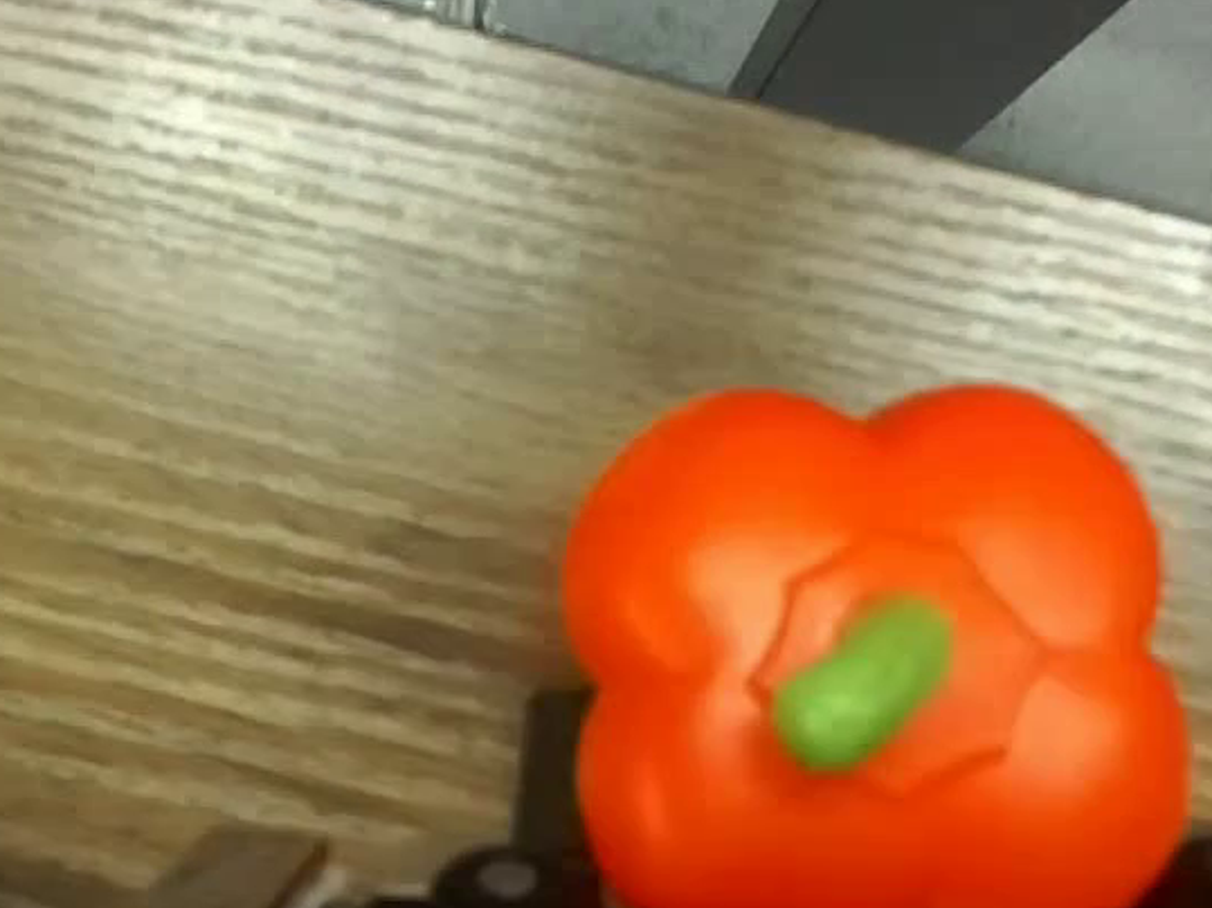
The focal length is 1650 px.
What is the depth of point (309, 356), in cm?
17.3
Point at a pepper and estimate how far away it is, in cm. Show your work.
Pixel: (871, 864)
Edge pixels: (590, 705), (1157, 657)
Size in pixels = sqrt((1157 - 590)^2 + (705 - 657)^2) = 569 px
Actual size: about 4.2 cm
Depth = focal length * actual size / size in pixels = 1650 * 4.2 / 569 = 12.2 cm
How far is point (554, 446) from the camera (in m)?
0.174
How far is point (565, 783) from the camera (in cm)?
15.0
